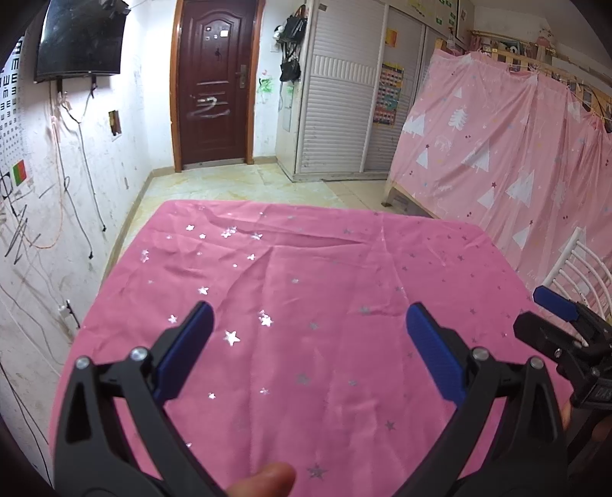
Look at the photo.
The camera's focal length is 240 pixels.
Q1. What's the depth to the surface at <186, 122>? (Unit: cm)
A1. 200.4cm.

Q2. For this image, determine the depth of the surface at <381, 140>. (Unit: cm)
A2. 234.5cm.

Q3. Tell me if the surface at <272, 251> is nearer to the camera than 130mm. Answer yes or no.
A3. No.

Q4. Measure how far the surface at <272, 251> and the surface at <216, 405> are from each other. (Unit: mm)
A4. 175mm.

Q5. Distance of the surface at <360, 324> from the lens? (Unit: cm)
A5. 19.9cm.

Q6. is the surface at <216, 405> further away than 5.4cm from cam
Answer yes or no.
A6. Yes.

